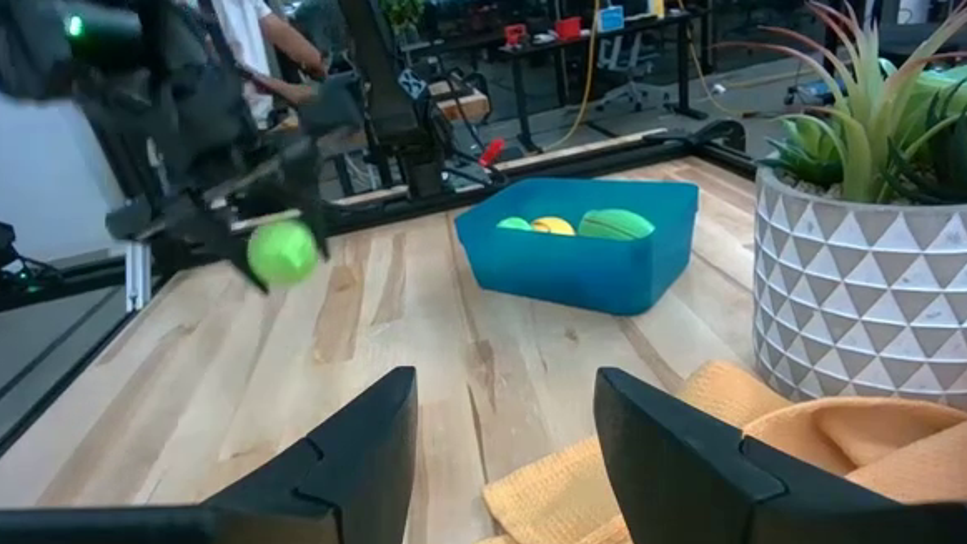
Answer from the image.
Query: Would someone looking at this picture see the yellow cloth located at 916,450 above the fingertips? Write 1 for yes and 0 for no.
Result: 0.
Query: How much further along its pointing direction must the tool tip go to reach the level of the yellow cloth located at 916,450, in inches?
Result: 3.8 inches from the fingertips.
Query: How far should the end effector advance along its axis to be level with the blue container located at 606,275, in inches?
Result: Roughly 11.4 inches ahead of the tips.
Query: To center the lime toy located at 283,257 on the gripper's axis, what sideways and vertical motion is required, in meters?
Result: The sideways and vertical offset from the gripper's axis to the lime toy located at 283,257 is 0.140 meters left and 0.050 meters down.
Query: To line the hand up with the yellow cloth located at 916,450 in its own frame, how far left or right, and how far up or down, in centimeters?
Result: To center the yellow cloth located at 916,450 on the tool axis, the gripper moves 18.1 centimeters right and 8.5 centimeters down.
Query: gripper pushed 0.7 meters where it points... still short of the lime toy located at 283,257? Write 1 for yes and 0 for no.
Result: 0
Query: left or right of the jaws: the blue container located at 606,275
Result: Confirmed: right.
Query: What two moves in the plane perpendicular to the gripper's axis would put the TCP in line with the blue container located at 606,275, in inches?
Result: Move the gripper 3.6 inches right and 2.8 inches down.
